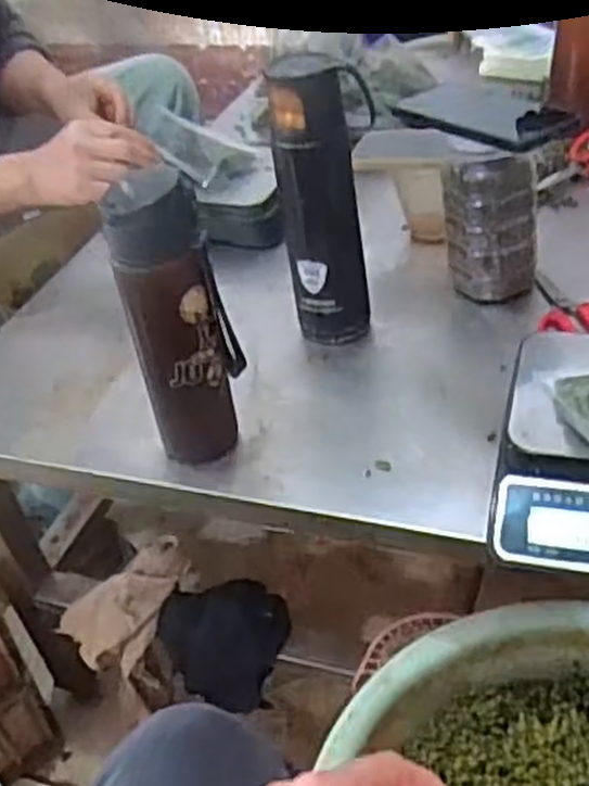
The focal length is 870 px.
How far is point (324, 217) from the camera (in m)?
0.718
